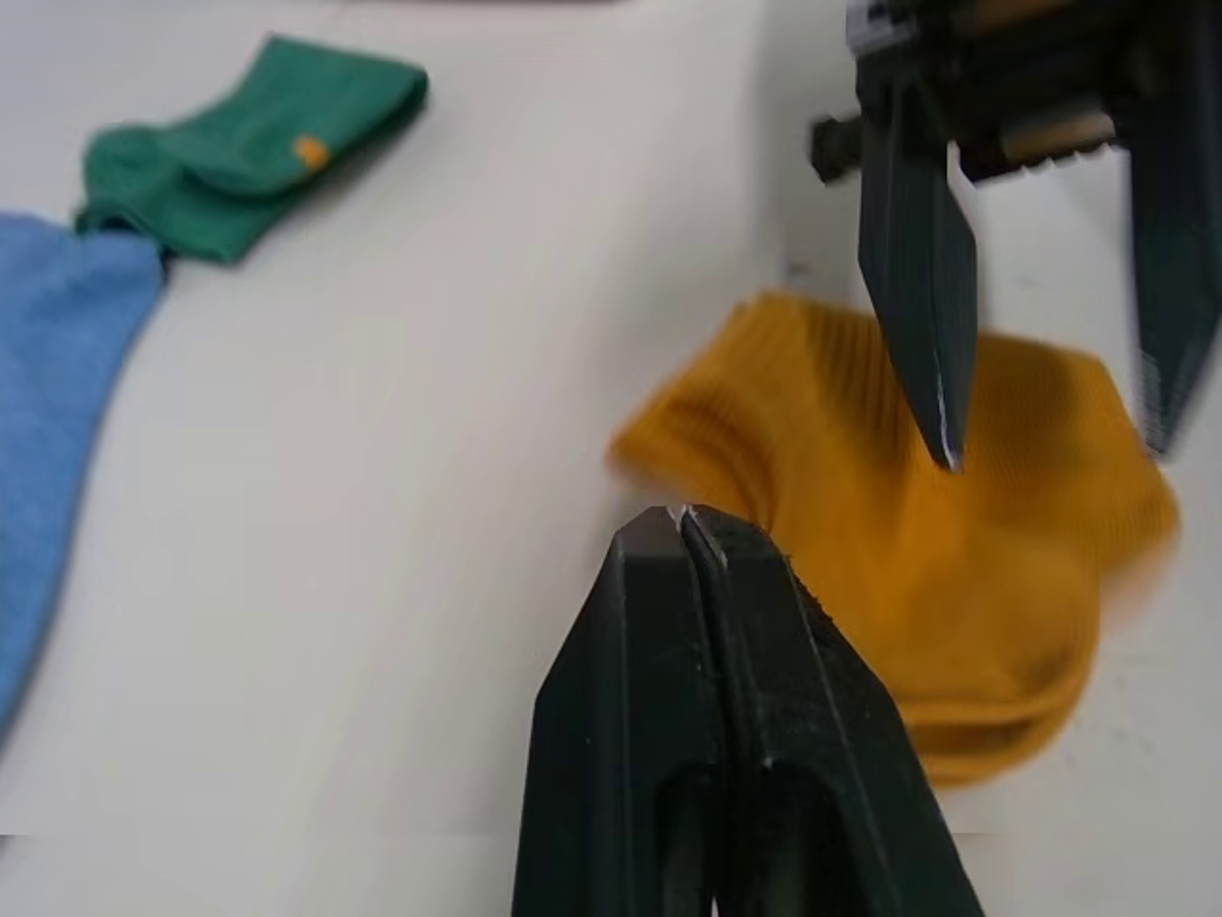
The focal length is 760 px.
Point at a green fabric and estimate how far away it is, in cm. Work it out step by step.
Location: (201, 182)
Endpoints: (121, 223), (406, 63)
Size in pixels = √((406 - 121)² + (223 - 63)²) = 327 px
Actual size ≈ 11.5 cm
Depth = focal length × actual size / size in pixels = 760 × 11.5 / 327 = 26.7 cm
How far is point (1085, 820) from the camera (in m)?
0.127
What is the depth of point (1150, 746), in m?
0.133
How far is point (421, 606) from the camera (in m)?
0.169
